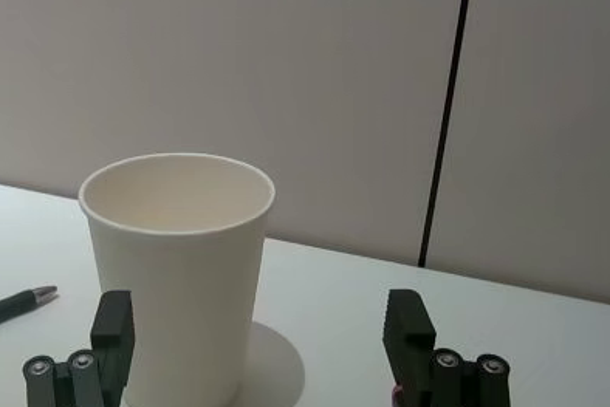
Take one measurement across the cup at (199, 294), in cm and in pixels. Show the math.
Real size ≈ 12.8 cm
Endpoints: (167, 153), (225, 405)
Size in the image = √((225 − 167)² + (405 − 153)²) = 259 px
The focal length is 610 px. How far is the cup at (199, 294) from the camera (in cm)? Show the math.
Distance from the camera = focal length × real size / size in the image = 610 × 12.8 / 259 = 30.1 cm
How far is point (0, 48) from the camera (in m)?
0.497
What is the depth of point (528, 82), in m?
0.364
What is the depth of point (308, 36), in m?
0.402
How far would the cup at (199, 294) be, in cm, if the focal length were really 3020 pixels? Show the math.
Distance from the camera = focal length × real size / size in the image = 3020 × 12.8 / 259 = 149.3 cm
